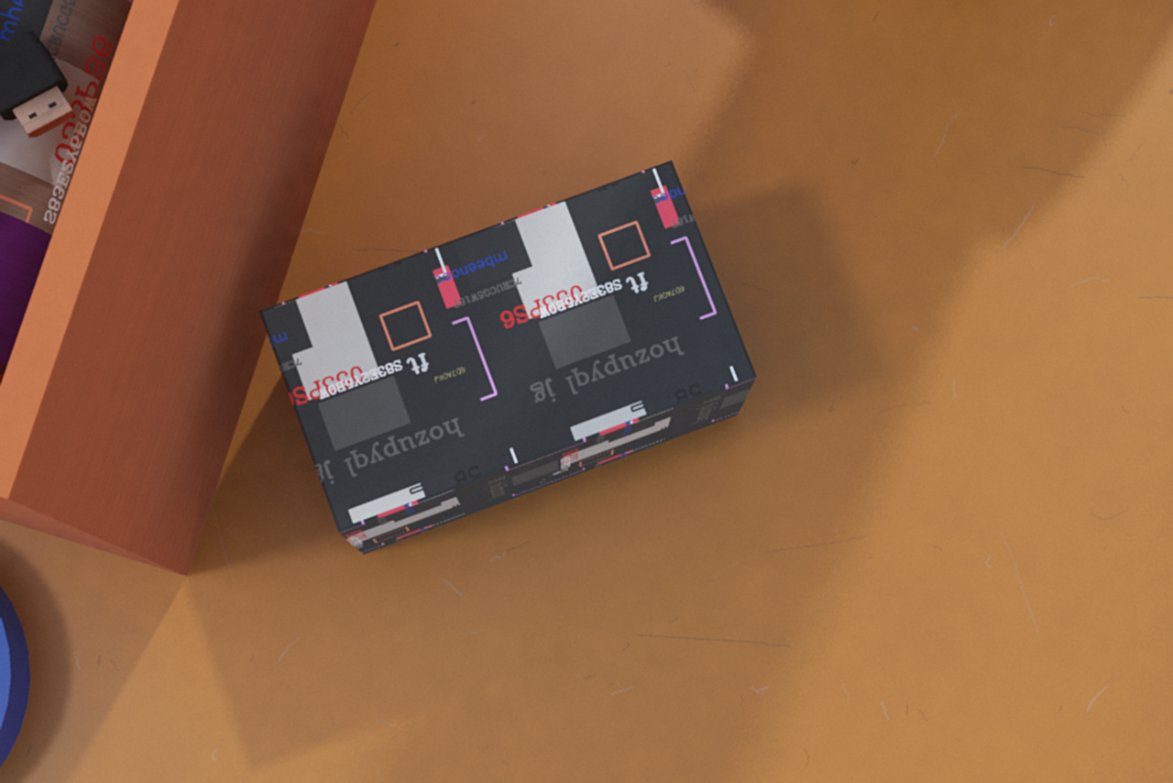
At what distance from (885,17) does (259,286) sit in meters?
0.214

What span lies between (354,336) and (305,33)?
0.276ft

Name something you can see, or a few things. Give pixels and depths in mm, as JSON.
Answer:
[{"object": "plug", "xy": [31, 85], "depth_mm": 635}]

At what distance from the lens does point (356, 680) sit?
0.683 meters

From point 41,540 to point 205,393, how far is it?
0.091m

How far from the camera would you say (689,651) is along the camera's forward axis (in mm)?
684

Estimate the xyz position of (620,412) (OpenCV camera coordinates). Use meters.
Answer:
(0.009, 0.006, 0.620)

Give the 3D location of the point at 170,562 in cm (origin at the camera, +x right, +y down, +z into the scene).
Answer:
(-12.0, 4.9, 65.6)

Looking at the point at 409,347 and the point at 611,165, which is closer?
the point at 409,347

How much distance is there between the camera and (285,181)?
25.88 inches

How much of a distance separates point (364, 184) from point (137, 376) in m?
0.172

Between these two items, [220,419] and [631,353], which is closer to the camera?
[631,353]

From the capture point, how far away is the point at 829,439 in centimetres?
69.4

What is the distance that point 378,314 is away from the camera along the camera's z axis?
2.045 ft

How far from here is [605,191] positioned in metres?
0.629

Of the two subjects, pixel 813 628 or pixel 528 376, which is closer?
pixel 528 376

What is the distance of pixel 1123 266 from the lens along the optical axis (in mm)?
703

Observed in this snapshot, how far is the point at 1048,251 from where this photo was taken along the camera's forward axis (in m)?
0.704
